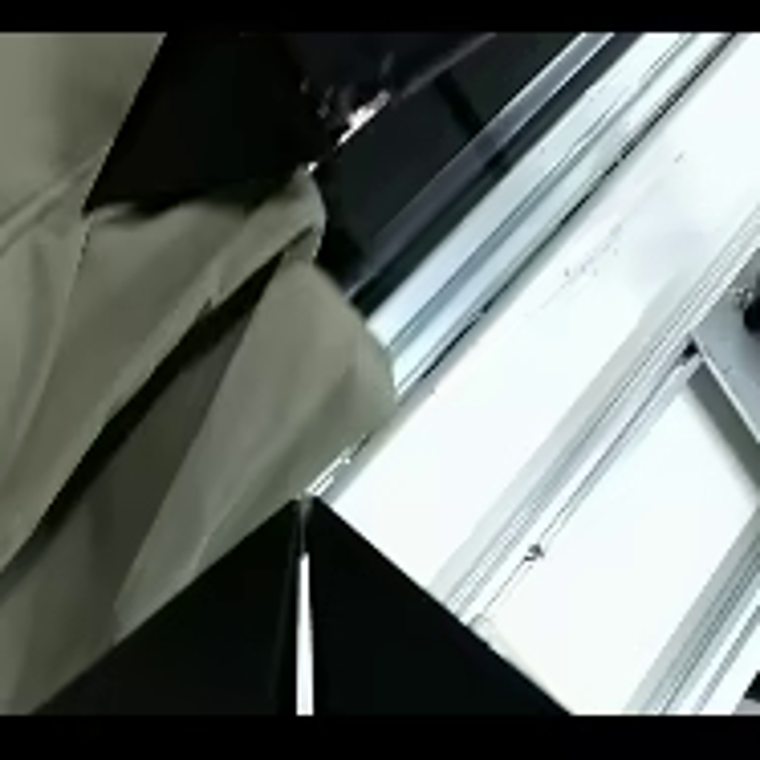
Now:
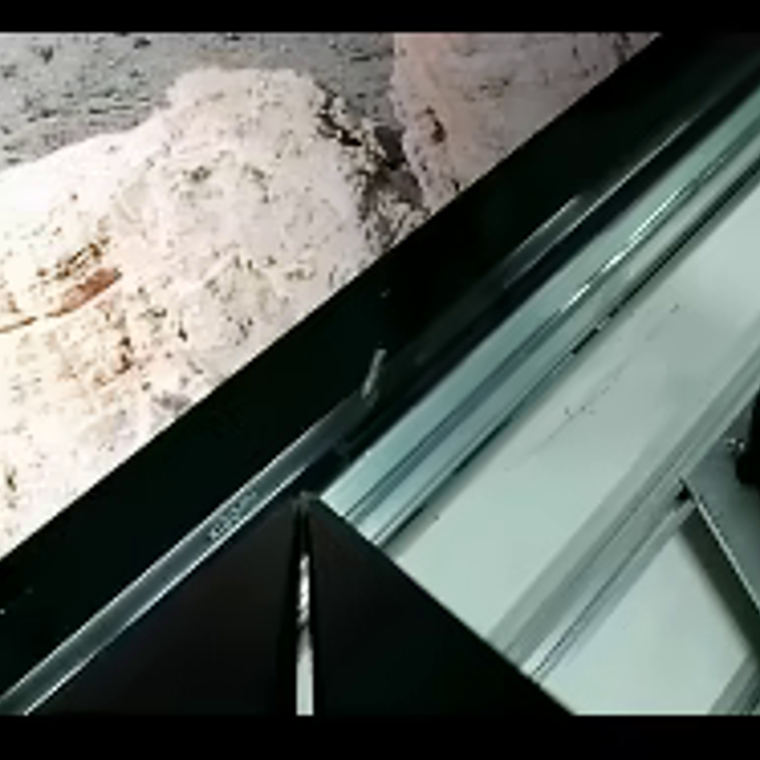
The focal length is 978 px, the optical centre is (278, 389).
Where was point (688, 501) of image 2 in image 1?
[696, 356]
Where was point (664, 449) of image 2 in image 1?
[670, 304]
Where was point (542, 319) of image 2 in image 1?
[538, 177]
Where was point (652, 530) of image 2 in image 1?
[660, 387]
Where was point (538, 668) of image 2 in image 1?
[549, 530]
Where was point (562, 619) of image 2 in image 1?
[572, 481]
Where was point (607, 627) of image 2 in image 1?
[617, 486]
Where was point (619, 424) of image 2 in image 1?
[623, 282]
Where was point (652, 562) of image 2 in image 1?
[660, 419]
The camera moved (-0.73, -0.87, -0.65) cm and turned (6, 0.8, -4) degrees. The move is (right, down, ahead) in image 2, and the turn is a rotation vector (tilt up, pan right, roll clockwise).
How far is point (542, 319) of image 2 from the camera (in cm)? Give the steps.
In image 1: (538, 177)
Lens distortion: small
With the camera's turn undone = (538, 177) rotated by (-6, -0.8, 4) degrees = (530, 300)
Shift in y = 300 − 319 = -19 px
Pixels from centre = 300 − 389 = -89 px
Depth = (focal length × move down − pixels from centre × move ahead) ÷ shift = (978 × (-0.87) − (-89) × (-0.65)) ÷ (-19) = (-850.86 − 57.85) ÷ (-19) = -908.71 ÷ (-19) = 47.8 cm
